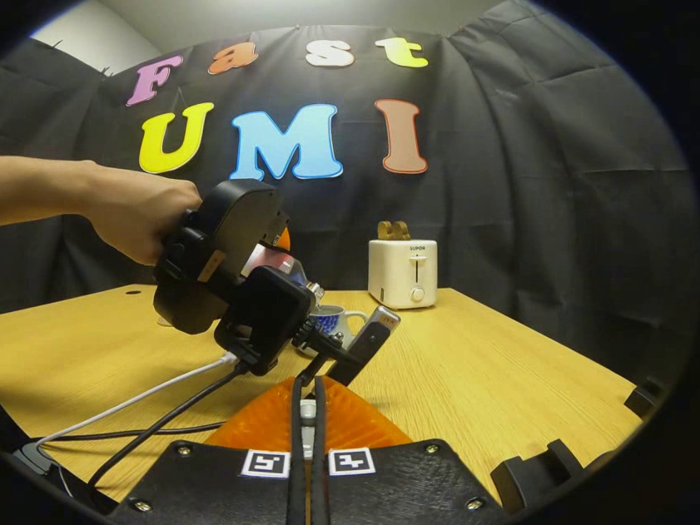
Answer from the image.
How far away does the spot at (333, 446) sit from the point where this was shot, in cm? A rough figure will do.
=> 7 cm
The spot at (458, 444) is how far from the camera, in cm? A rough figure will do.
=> 15 cm
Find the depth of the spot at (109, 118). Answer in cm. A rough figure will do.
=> 59 cm
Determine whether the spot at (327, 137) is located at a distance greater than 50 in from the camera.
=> no
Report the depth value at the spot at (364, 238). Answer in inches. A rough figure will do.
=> 30 in
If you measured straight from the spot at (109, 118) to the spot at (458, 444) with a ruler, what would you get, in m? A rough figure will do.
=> 1.44 m
